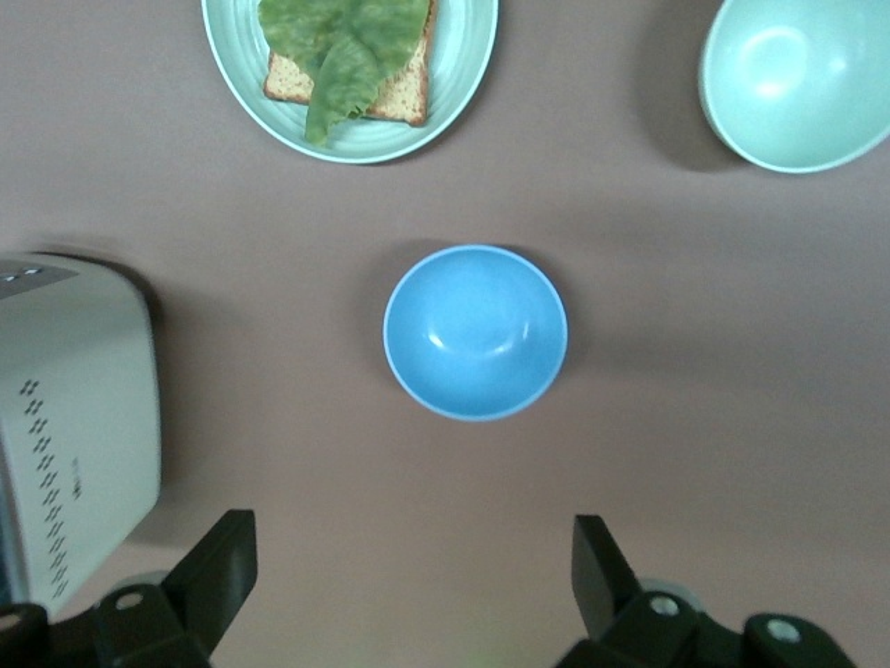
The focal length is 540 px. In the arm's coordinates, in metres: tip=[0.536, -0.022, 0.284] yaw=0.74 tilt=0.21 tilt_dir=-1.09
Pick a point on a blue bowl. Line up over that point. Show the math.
Blue bowl: at (474, 320)
Where the gripper would land: (455, 315)
Gap right in the picture ≈ 0.015 m
Gap up in the picture ≈ -0.006 m
Picture right, in the arm's axes = (cos(yaw), sin(yaw)) = (cos(0.74), sin(0.74)) = (0.738, 0.674)
Picture up, in the arm's axes = (-sin(yaw), cos(yaw)) = (-0.674, 0.738)
Move = gap right * picture right + gap up * picture up = 0.015 * (0.738, 0.674) + (-0.006) * (-0.674, 0.738) = (0.015, 0.006) m
Goal = tip + move = (0.536, -0.022) + (0.015, 0.006) = (0.551, -0.016) m
Distance to move = sqrt(0.015^2 + 0.006^2) = 0.016 m
Lined up before moving (within 0.02 m)? 0.016 < 0.02, so yes
